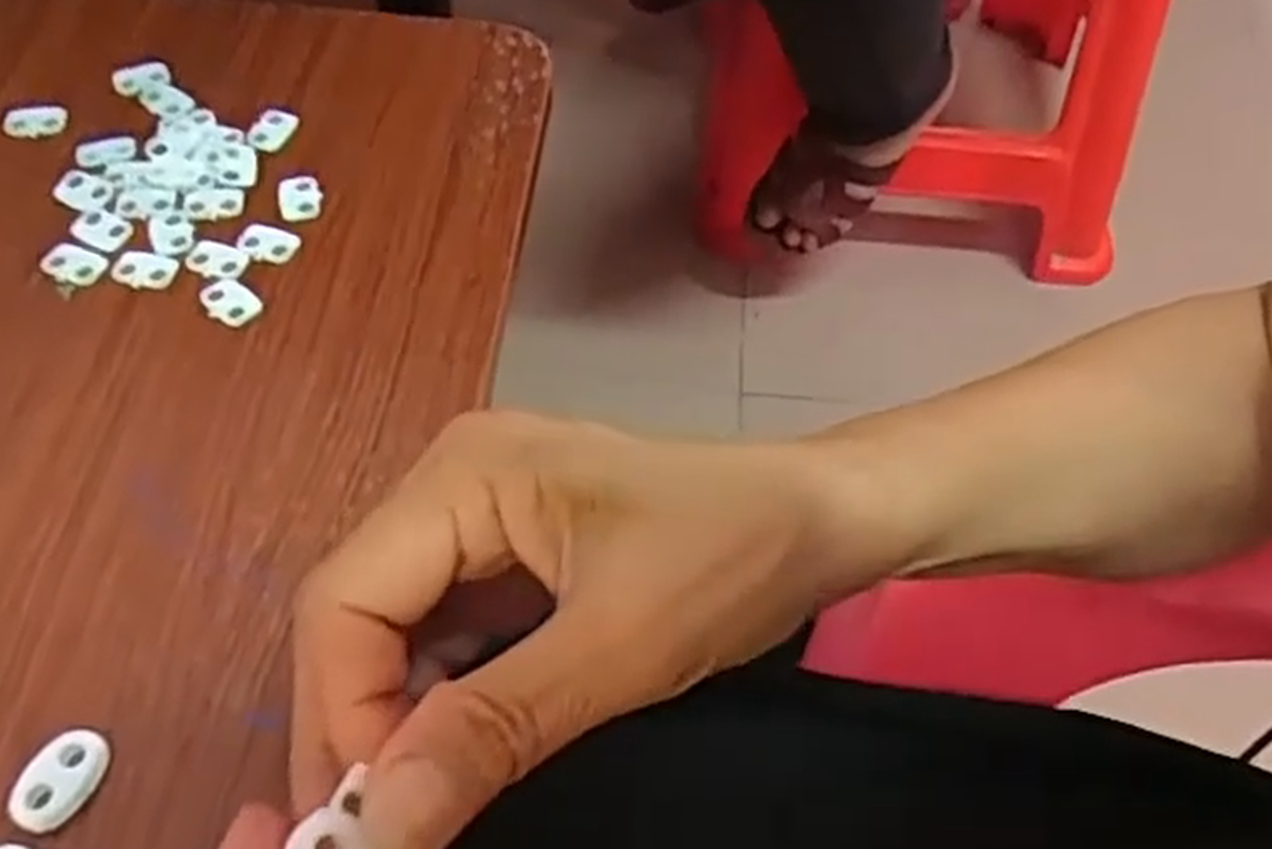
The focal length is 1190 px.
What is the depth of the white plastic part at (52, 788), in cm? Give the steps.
Edges: (99, 733), (18, 828)
True span ≈ 2.9 cm
Span in pixels = √((99 − 18)² + (828 − 733)²) = 125 px
Distance = focal length × true span ÷ span in pixels = 1190 × 2.9 ÷ 125 = 27.6 cm
